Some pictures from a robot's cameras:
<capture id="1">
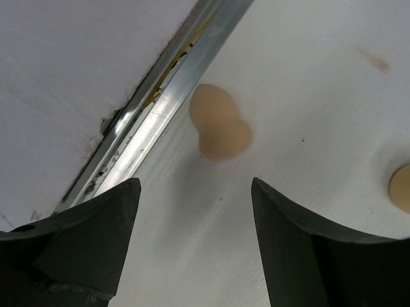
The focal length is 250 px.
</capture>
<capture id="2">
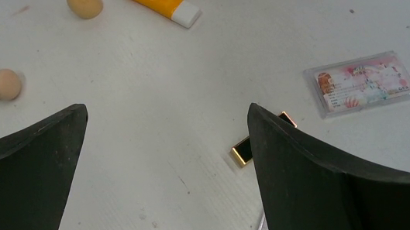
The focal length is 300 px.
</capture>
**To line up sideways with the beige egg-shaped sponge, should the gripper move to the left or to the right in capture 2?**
Left.

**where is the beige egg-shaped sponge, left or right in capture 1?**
Right.

